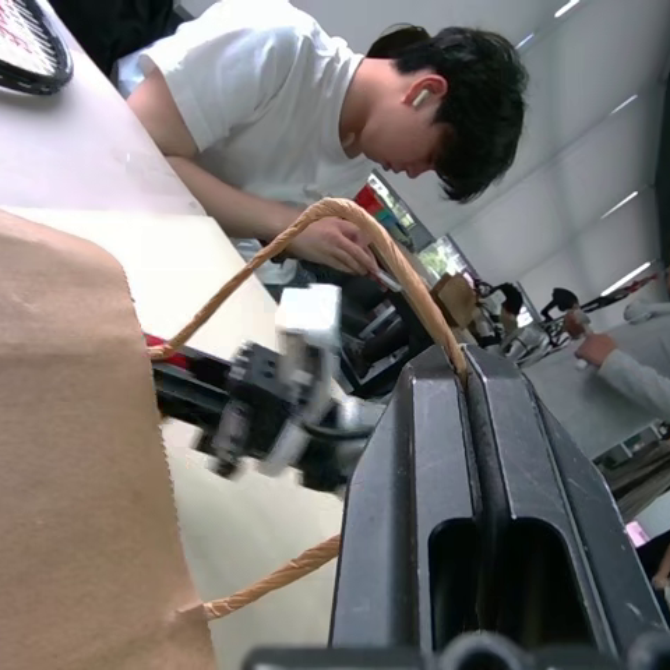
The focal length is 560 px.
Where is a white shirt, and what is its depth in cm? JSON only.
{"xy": [258, 77], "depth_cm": 75.8}
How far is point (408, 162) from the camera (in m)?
0.820
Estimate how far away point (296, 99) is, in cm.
81.0
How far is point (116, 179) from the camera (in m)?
0.531
